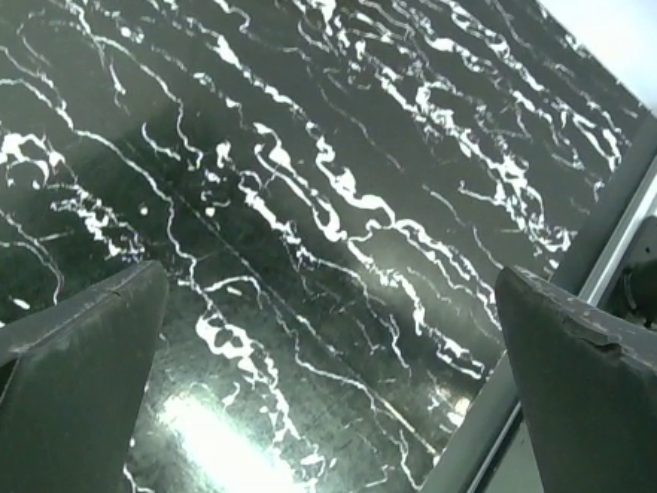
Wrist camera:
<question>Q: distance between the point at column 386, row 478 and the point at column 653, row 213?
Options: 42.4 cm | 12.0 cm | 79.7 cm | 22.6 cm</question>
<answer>42.4 cm</answer>
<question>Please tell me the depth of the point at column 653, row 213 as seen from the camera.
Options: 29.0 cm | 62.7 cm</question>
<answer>62.7 cm</answer>
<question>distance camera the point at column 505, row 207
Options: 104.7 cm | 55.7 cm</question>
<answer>55.7 cm</answer>
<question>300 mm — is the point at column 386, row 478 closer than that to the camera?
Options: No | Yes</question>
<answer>No</answer>
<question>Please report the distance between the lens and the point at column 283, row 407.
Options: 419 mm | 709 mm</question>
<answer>419 mm</answer>
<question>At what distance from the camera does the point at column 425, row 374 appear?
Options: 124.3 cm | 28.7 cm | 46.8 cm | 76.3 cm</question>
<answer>46.8 cm</answer>
